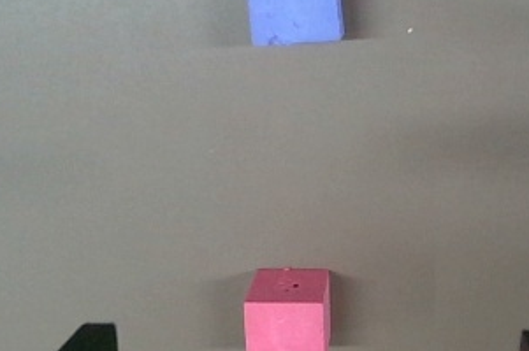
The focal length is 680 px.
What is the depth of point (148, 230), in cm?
55.9
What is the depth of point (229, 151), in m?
0.545
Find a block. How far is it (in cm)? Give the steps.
Pixel: (289, 297)
Edges: (245, 321), (329, 321)
Size in pixels = 329 - 245 = 84 px
Real size ≈ 6.3 cm
Depth = focal length * real size / size in pixels = 680 * 6.3 / 84 = 51.0 cm
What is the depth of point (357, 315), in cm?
57.0
